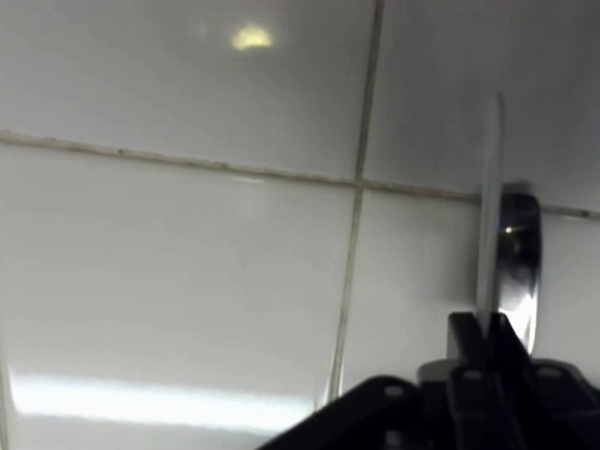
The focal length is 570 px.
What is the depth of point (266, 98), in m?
0.160
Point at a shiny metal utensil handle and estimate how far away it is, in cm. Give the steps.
Pixel: (510, 234)
Opposite edges: (480, 223), (540, 225)
Apparent span = √((540 - 480)² + (225 - 223)²) = 60 px
True span ≈ 1.8 cm
Distance = focal length × true span / apparent span = 570 × 1.8 / 60 = 17.1 cm
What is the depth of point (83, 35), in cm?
15.3
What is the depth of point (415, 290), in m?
0.182
